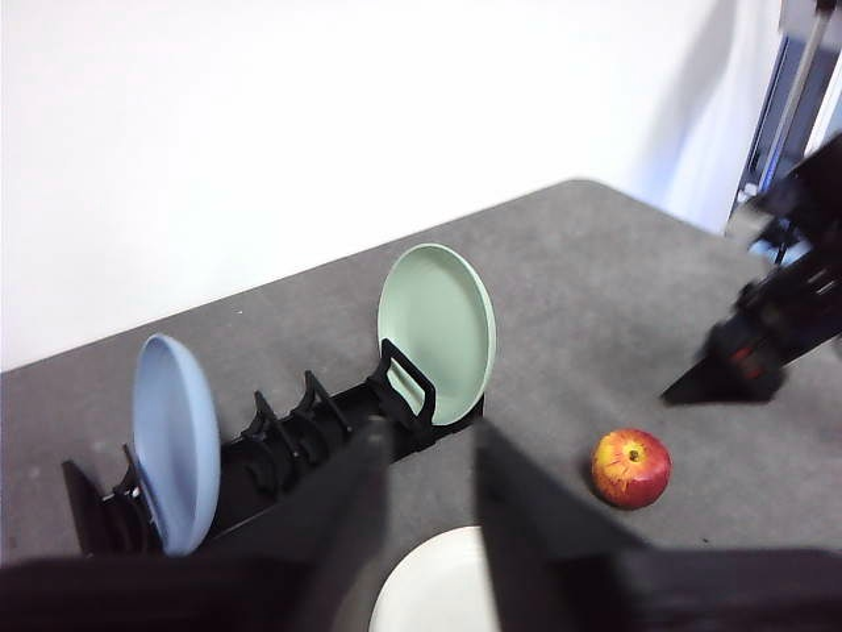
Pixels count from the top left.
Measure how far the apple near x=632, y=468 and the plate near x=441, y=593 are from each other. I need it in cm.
20.9
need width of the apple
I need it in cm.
7.4
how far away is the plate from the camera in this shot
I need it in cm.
52.1
